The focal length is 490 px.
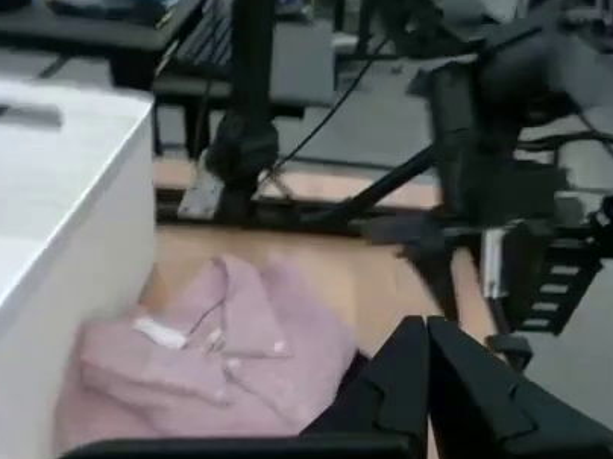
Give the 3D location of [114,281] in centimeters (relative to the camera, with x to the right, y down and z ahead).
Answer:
(-18.9, 5.2, 52.1)

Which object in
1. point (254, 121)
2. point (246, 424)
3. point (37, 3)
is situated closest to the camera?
point (246, 424)

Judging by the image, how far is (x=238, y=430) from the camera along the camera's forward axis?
419 millimetres

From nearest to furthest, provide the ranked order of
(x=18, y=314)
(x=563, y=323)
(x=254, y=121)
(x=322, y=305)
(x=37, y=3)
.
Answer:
(x=18, y=314) < (x=322, y=305) < (x=254, y=121) < (x=563, y=323) < (x=37, y=3)

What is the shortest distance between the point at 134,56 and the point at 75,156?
438 mm

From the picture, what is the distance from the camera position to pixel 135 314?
60.2 cm

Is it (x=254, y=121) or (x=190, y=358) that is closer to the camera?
(x=190, y=358)

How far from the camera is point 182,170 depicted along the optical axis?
87.5 cm

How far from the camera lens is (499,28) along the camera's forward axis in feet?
1.137

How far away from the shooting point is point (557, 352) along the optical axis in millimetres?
1745

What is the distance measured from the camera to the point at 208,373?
0.450m

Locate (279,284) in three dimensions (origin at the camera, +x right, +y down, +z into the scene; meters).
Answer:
(-0.027, 0.061, 0.553)

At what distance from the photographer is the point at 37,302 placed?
370mm

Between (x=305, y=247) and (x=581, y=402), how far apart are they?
1388mm

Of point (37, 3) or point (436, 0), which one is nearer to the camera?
point (436, 0)

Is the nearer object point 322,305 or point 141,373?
point 141,373

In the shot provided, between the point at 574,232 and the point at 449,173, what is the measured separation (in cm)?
53.0

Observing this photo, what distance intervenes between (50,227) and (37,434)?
344 millimetres

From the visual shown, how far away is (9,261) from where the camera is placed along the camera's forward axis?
659mm

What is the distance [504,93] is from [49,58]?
924mm

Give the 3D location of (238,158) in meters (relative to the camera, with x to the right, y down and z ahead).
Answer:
(-0.089, -0.097, 0.695)

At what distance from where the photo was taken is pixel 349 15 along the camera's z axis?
3.728 m

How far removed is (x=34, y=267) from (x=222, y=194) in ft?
1.346
